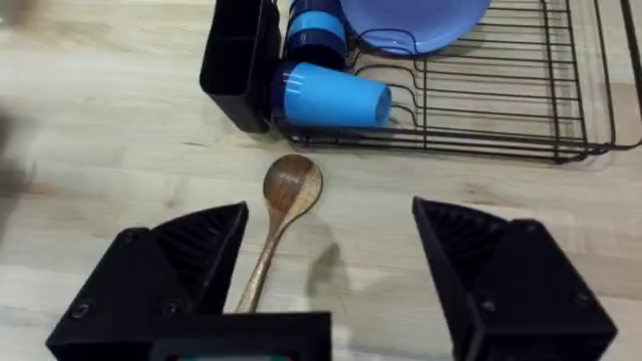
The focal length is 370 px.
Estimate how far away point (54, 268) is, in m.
0.452
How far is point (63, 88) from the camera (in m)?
0.532
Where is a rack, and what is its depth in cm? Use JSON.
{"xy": [516, 95], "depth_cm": 47.8}
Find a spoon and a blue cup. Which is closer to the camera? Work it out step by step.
Spoon: at (293, 182), depth ≈ 44.6 cm
Blue cup: at (322, 96), depth ≈ 38.8 cm
Compare the depths: 38.8 < 44.6
Closer to the camera: blue cup
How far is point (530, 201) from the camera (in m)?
0.437
